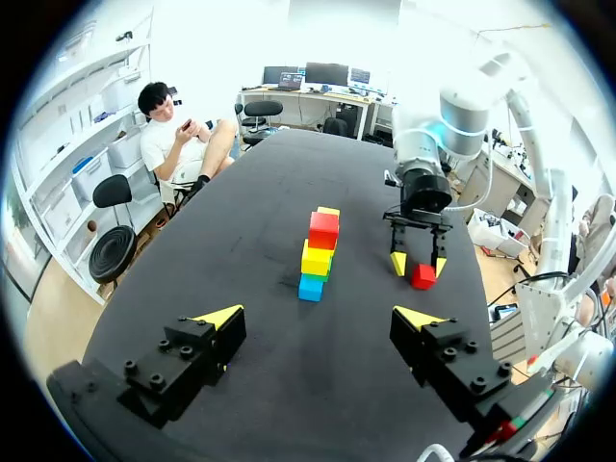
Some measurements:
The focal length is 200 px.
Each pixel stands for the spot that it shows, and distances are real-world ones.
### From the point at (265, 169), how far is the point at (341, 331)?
441 mm

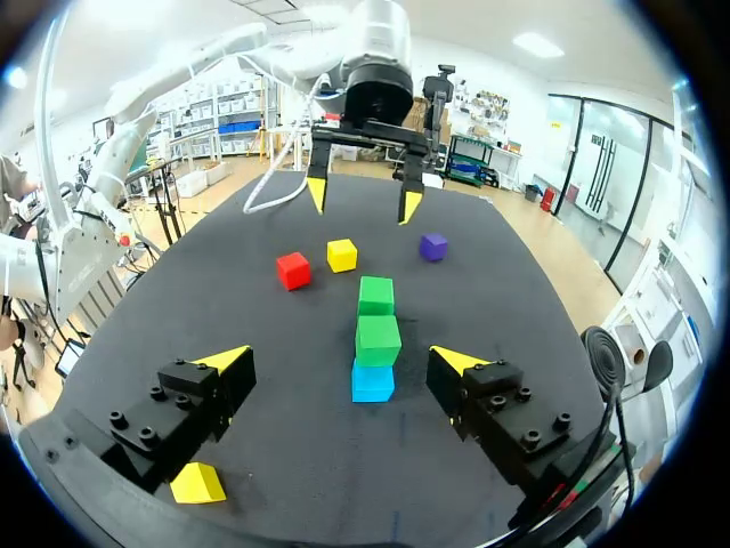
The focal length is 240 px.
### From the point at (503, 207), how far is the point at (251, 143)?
4388 mm

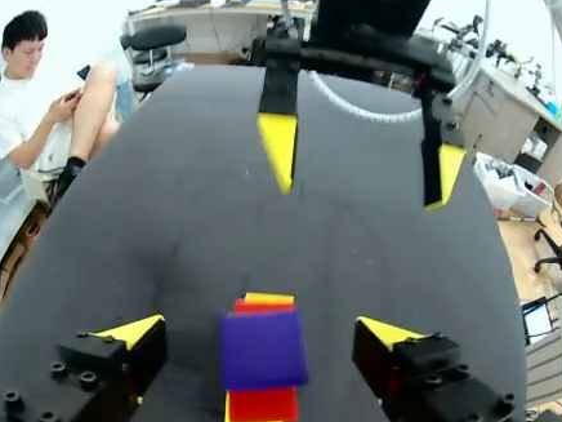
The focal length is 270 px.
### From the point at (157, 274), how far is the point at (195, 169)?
163 mm

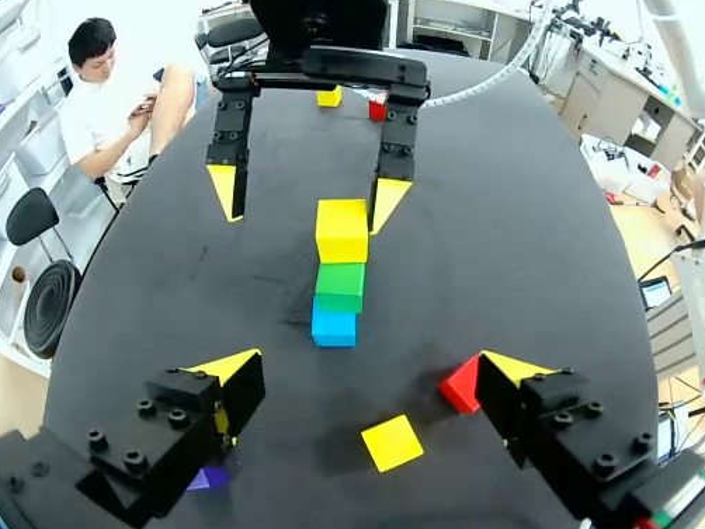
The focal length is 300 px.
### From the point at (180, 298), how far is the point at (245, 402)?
207 mm

